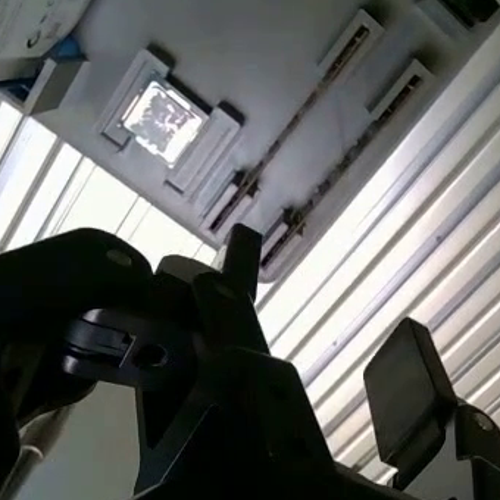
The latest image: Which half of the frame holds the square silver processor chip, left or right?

Left

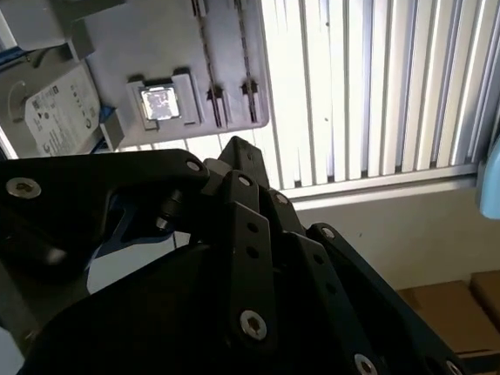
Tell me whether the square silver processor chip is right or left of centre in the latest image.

Left

